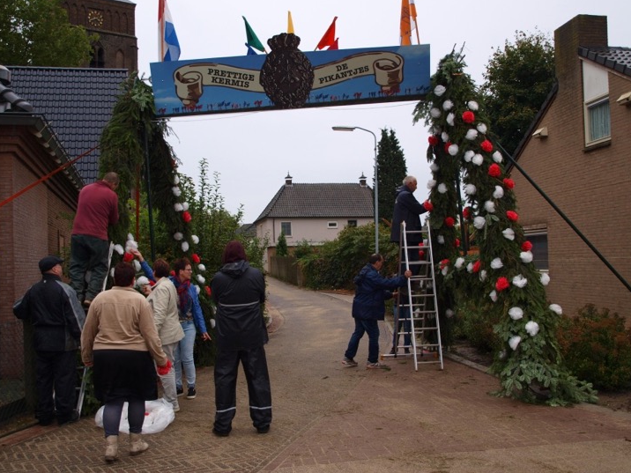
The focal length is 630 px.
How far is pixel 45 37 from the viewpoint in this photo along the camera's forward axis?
95.8 ft

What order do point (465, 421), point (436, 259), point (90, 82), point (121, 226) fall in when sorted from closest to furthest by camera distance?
point (465, 421)
point (121, 226)
point (436, 259)
point (90, 82)

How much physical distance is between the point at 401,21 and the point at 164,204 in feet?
16.2

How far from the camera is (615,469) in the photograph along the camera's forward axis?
17.1 ft

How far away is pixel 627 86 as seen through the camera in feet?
44.2

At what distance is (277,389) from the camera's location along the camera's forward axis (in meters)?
8.83

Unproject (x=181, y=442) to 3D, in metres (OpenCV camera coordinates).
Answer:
(-1.33, 2.05, 6.26)

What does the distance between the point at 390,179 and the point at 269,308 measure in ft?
128

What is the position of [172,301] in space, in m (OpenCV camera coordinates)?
(-1.70, 0.78, 7.52)

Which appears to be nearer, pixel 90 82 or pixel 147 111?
pixel 147 111

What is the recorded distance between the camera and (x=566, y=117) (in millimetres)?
16008

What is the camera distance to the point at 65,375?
703 cm

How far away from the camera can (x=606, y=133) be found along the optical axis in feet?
47.5

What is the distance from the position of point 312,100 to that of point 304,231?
53434 millimetres

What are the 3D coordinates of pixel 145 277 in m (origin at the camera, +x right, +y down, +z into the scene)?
(-2.32, 0.55, 8.64)

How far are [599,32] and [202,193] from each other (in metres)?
10.7

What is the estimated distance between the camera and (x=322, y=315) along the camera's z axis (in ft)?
66.2

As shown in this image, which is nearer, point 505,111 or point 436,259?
point 436,259

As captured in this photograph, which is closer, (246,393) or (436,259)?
(246,393)

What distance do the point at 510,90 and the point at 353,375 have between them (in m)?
20.3

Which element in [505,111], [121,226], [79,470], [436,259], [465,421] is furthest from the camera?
[505,111]

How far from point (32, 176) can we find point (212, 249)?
372 centimetres

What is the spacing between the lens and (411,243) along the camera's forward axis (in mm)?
10777
